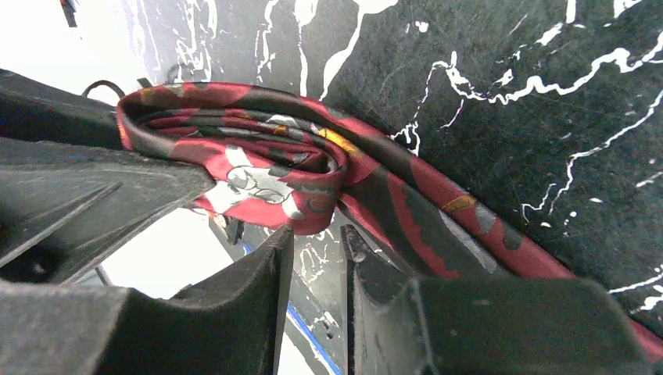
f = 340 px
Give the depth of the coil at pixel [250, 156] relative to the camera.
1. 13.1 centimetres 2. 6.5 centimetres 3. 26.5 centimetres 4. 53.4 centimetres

1.

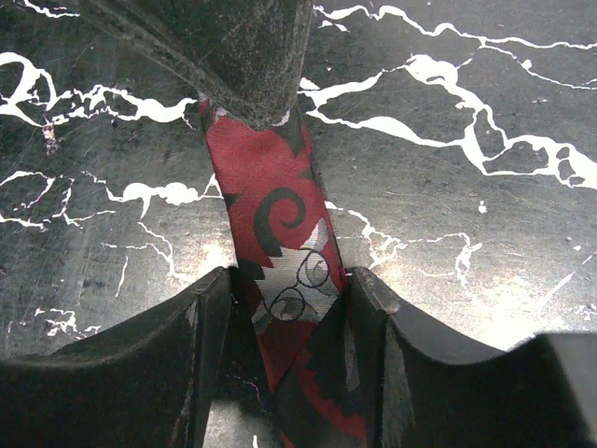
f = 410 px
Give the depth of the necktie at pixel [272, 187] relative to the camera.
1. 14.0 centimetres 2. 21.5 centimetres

1.

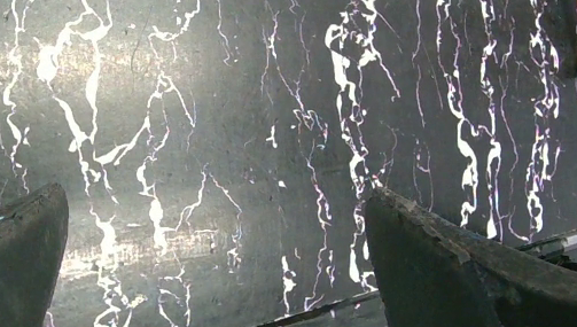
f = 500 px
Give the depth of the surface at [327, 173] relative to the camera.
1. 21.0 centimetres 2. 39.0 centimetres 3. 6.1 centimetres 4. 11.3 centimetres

2.

